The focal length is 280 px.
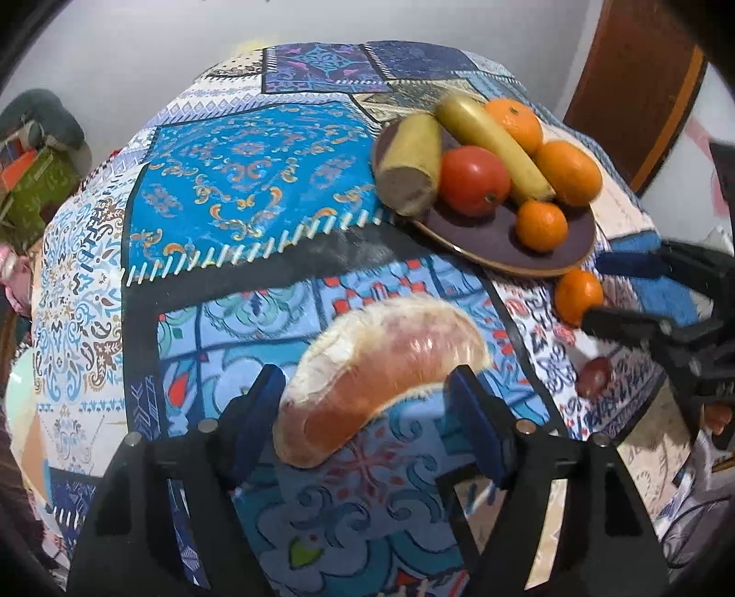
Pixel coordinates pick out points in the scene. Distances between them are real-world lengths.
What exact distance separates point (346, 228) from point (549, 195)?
15.3 centimetres

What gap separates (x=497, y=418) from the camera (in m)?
0.077

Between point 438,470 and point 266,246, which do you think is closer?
point 438,470

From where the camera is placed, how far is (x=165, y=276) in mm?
145

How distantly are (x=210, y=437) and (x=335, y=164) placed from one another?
0.191 meters

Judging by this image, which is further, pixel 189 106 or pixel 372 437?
pixel 189 106

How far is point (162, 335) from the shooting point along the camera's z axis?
0.411ft

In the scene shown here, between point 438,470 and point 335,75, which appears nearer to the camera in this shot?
point 438,470

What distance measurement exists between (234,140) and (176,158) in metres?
0.062

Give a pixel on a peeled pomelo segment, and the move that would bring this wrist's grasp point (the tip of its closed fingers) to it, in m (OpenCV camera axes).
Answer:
(381,372), offset (0.006, -0.003, -0.015)

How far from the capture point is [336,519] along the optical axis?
3.60 inches

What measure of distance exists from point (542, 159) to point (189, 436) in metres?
0.267

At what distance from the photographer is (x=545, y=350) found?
13.5 cm

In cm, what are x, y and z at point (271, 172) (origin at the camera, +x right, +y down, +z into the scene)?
(-7.3, -9.4, 19.1)

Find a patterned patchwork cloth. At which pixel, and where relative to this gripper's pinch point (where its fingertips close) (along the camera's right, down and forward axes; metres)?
[248,184], offset (-0.088, -0.117, 0.053)

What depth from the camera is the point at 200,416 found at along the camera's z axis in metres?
0.108

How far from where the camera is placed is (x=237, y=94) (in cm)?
28.7

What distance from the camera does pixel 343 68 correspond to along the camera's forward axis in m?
0.377

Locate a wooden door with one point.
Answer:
(639, 78)

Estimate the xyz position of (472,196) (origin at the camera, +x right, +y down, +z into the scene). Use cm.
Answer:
(6.4, -6.1, 15.8)
